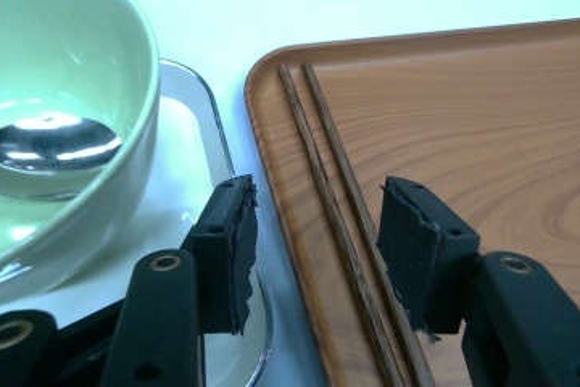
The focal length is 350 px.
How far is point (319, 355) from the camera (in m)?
0.122
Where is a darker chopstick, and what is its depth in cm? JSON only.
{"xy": [385, 358], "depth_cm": 12.9}
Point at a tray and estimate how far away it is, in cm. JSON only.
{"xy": [479, 112], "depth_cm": 19.5}
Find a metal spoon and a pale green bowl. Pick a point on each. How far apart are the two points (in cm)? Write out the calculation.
Metal spoon: at (36, 160), depth ≈ 11.9 cm
Pale green bowl: at (55, 55), depth ≈ 13.4 cm
Gap across the image ≈ 4.2 cm
Depth gap = 13.4 - 11.9 = 1.5 cm
Distance = sqrt(gap across the image^2 + depth gap^2) = sqrt(4.2^2 + 1.5^2) = 4.5 cm
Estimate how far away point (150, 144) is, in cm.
10.2
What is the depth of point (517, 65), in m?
0.217
